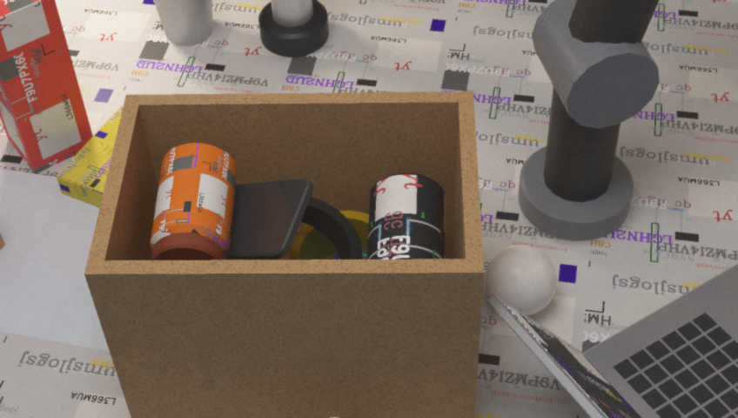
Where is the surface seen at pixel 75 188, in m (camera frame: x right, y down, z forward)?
(-0.305, -0.021, 1.235)

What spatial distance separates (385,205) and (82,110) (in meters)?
0.421

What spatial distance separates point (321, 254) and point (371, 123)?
0.146 meters

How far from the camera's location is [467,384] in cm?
99.2

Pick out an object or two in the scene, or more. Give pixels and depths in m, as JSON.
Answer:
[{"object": "ball", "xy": [522, 278], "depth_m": 1.083}]

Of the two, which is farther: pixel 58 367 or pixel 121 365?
pixel 58 367

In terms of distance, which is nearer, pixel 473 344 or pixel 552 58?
pixel 473 344

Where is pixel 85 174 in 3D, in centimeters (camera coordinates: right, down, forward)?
(-29.5, -3.6, 123.6)

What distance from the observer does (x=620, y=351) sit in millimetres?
1084

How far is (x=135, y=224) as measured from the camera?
39.52 inches

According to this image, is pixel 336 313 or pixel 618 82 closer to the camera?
pixel 336 313

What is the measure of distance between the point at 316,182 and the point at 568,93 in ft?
0.788

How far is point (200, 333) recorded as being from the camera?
0.946 metres

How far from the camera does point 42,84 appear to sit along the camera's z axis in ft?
3.963

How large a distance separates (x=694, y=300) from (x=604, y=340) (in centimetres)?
10.2

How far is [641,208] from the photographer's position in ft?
3.994

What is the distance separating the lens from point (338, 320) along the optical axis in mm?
931

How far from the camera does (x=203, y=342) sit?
0.956 meters
